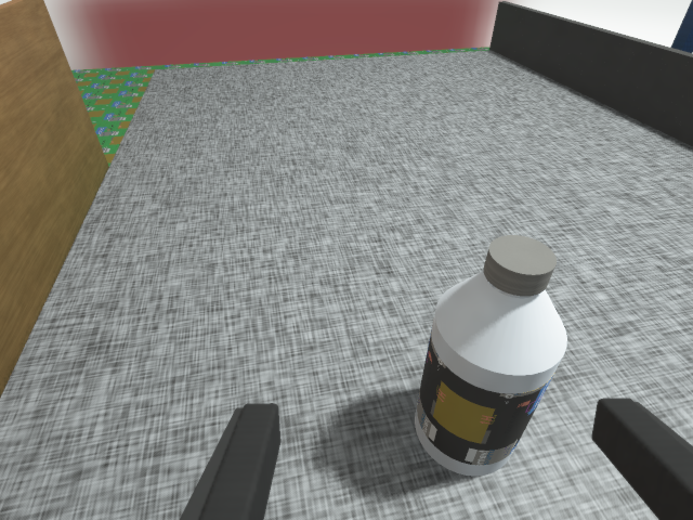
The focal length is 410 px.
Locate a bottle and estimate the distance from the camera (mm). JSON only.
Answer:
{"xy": [489, 359], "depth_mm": 199}

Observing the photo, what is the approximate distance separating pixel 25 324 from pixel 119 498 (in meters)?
0.548

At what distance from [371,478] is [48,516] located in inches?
7.64

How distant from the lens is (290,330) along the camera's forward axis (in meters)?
0.357

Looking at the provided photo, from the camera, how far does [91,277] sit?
411mm

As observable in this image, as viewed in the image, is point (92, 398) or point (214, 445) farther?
point (92, 398)

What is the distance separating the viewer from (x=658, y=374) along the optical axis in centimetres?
32.3

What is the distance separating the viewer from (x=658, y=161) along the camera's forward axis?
61.0 centimetres

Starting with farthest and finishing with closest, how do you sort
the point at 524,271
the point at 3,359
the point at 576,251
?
the point at 3,359 → the point at 576,251 → the point at 524,271

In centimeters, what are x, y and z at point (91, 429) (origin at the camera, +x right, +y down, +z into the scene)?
(-17.7, 11.8, 28.8)

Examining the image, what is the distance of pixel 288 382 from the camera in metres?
0.317

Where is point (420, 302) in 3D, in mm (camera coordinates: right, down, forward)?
(69, 40, 384)

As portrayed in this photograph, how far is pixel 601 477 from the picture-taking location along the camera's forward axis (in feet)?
0.864

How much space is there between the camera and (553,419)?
0.964 feet

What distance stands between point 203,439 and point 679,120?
816 mm

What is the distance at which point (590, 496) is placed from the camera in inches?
10.02

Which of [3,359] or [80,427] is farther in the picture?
[3,359]

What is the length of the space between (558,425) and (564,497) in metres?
0.049
